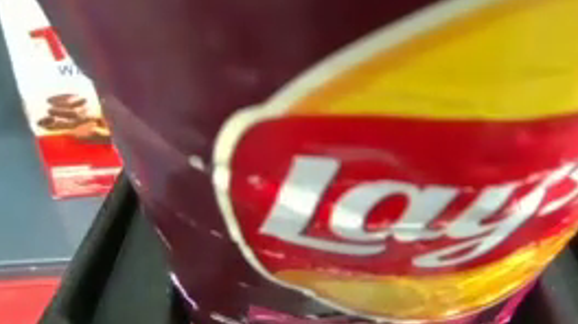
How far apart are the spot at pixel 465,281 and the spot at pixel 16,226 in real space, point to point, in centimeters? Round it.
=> 37 centimetres
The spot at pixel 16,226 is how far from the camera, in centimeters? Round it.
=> 40 centimetres
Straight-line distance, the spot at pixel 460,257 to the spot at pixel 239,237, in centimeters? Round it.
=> 2 centimetres
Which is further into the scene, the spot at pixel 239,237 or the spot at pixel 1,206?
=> The spot at pixel 1,206
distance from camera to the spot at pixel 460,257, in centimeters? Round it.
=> 7 centimetres
